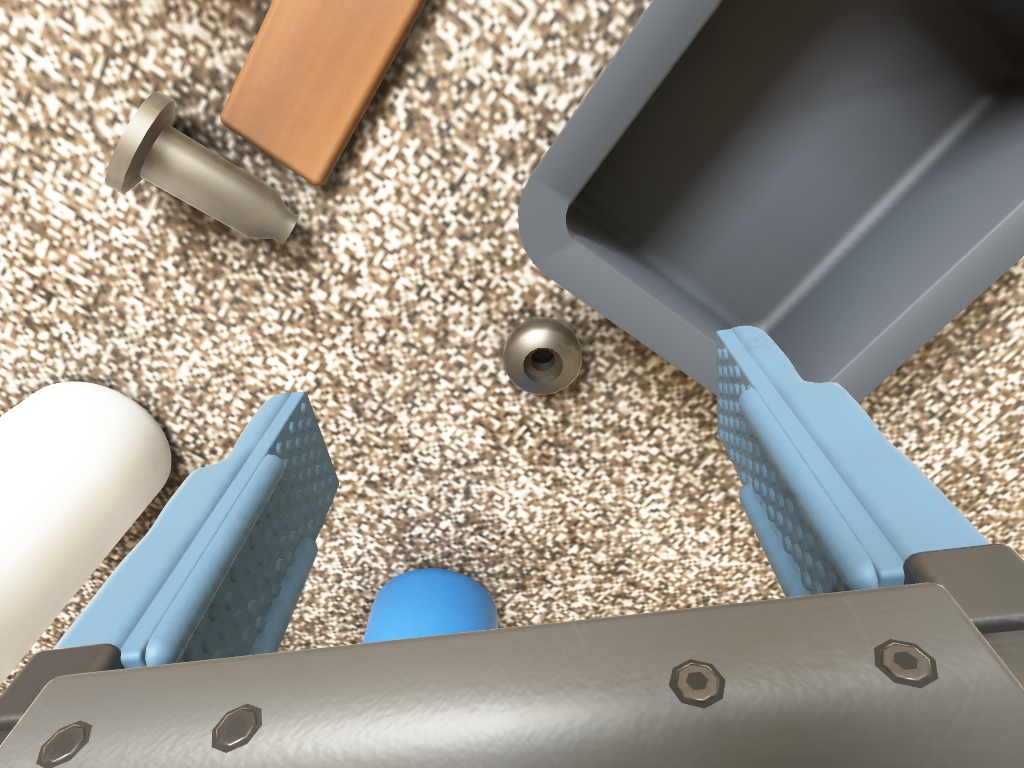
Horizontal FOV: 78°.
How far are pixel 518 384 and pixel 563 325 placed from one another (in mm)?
30

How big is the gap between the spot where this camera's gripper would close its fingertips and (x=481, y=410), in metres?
0.128

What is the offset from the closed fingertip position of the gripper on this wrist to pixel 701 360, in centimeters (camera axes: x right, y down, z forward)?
(6.1, -1.4, 5.3)

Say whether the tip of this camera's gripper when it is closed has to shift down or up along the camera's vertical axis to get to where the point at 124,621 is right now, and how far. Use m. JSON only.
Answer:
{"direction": "down", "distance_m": 0.027}

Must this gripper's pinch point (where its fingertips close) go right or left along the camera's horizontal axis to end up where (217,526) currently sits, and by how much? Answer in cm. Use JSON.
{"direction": "left", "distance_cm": 5.0}

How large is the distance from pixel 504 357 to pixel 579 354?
30 millimetres

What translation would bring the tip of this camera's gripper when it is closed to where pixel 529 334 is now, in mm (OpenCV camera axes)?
(6, -26, 95)

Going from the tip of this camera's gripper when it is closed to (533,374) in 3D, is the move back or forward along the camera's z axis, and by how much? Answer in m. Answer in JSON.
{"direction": "forward", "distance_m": 0.107}

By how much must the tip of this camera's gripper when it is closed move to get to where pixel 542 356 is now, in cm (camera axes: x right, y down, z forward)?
(1.2, -1.8, 11.4)

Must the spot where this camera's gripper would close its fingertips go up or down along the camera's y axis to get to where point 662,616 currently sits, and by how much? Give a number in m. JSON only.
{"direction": "down", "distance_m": 0.017}

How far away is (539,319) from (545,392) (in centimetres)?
3.0

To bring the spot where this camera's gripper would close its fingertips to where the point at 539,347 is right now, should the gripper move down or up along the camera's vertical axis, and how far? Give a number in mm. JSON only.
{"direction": "up", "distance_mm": 21}

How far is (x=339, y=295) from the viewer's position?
0.841ft

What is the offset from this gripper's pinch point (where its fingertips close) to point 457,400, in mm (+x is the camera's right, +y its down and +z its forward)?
(-24, 0, 125)

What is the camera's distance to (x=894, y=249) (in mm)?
218

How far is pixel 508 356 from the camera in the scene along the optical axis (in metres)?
0.254

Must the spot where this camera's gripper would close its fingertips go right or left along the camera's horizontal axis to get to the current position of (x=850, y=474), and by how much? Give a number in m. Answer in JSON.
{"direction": "right", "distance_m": 0.048}

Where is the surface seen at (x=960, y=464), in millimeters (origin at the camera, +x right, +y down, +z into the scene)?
(203, 37, 290)

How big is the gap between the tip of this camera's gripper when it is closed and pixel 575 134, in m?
0.080

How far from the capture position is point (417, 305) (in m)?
0.258
